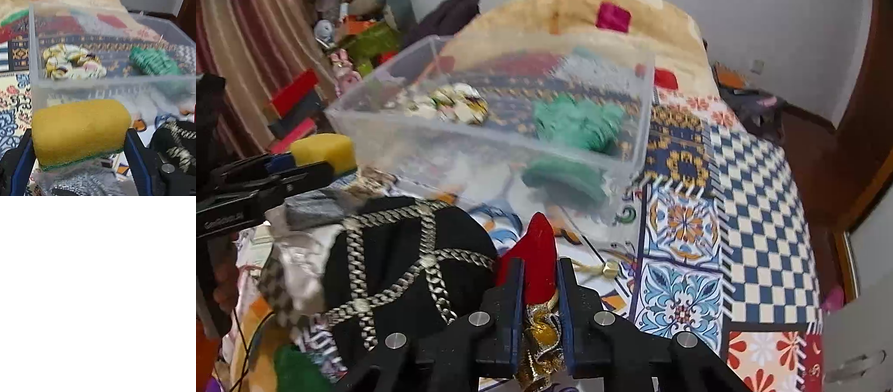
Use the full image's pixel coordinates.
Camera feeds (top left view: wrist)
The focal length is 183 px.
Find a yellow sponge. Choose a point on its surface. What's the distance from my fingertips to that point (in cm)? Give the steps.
Where the fingertips would meet: pixel (81, 133), depth ≈ 13.1 cm
Yellow sponge: pixel (80, 128), depth ≈ 10.0 cm
Ahead = object depth − fingertip depth = 10.0 − 13.1 = -3.1 cm
Right of the fingertips ≈ -0.1 cm
Down from the fingertips ≈ -1.2 cm
Straight-line distance = √(ahead² + right² + down²) = √((-3.1)² + (-0.1)² + (-1.2)²) = 3.3 cm
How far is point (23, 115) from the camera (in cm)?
19.5
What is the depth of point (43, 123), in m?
0.100
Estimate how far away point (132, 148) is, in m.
0.094
